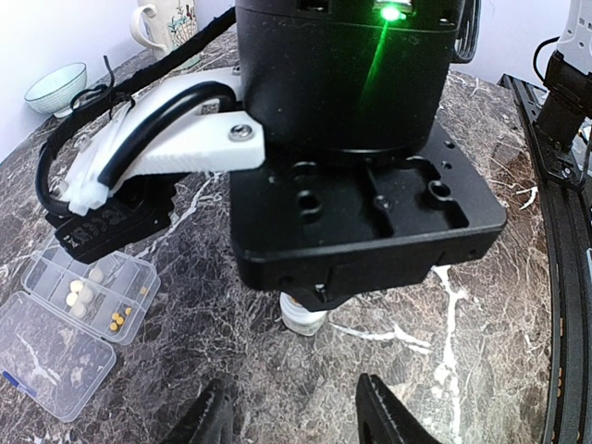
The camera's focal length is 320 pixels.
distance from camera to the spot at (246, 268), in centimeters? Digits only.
6.1
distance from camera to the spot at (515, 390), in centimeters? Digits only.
16.3
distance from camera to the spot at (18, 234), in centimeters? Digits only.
25.9
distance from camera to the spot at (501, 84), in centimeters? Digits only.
47.3
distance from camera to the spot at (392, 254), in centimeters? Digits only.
6.3
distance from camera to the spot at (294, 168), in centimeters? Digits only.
7.3
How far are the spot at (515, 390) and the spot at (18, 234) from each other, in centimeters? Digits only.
47.8
